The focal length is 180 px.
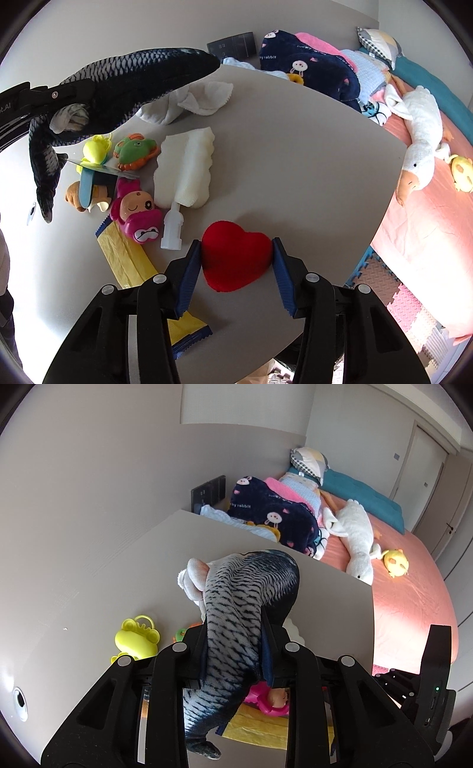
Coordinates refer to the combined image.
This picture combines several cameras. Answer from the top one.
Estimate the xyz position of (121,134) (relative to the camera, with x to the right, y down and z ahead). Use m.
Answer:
(-0.190, -0.105, 0.240)

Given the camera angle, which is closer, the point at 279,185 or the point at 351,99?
the point at 279,185

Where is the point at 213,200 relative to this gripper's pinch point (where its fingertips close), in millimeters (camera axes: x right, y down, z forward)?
(-21, -35, 25)

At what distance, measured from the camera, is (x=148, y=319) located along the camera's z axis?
0.050 meters

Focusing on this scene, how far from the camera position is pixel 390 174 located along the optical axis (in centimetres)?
13.8

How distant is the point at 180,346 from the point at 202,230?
9.4 cm

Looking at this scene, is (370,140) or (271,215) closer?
(271,215)

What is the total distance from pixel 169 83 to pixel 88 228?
0.187m

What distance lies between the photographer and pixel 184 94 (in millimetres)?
192

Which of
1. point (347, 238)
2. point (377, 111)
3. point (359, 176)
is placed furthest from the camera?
point (377, 111)

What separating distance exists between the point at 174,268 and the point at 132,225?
0.060 m

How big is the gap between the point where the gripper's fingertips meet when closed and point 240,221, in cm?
2.3

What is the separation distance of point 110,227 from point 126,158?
77 mm

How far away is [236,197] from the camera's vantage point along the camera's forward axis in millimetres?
152

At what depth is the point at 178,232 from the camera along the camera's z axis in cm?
12.9

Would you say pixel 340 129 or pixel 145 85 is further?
pixel 340 129

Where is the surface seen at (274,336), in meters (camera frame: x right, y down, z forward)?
(0.026, 0.096, 0.097)

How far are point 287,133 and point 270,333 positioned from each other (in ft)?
0.604

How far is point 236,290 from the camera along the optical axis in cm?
11.7

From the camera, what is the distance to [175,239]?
0.127 metres

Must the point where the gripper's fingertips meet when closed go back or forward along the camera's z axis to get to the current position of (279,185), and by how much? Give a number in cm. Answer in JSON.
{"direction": "forward", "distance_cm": 2.3}

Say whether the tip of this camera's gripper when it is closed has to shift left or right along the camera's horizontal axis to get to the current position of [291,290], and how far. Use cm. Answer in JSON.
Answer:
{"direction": "right", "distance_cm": 2.3}

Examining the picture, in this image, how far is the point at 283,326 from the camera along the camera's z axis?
0.326 feet

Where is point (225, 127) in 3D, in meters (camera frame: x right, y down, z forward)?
(-0.014, -0.083, 0.199)

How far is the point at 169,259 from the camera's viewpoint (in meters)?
0.134

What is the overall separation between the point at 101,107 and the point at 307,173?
0.574 ft

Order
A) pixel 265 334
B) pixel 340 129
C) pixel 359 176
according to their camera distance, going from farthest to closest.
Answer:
pixel 340 129 > pixel 359 176 > pixel 265 334
